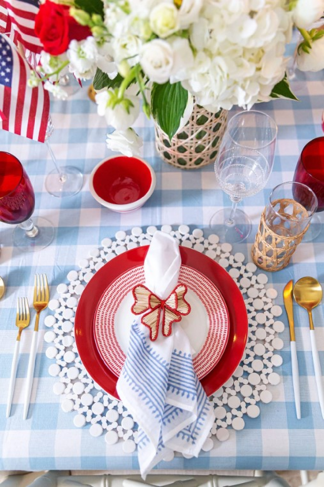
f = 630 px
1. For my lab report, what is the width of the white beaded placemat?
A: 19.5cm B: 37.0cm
B
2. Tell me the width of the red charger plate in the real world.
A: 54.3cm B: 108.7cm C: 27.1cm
C
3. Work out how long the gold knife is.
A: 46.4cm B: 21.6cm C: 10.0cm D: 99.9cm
B
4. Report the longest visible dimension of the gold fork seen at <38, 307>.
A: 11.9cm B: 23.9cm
B
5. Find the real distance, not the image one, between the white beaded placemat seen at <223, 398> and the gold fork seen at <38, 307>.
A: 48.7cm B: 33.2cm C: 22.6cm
B
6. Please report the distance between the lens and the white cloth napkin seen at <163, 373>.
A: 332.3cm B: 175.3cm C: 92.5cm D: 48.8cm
C
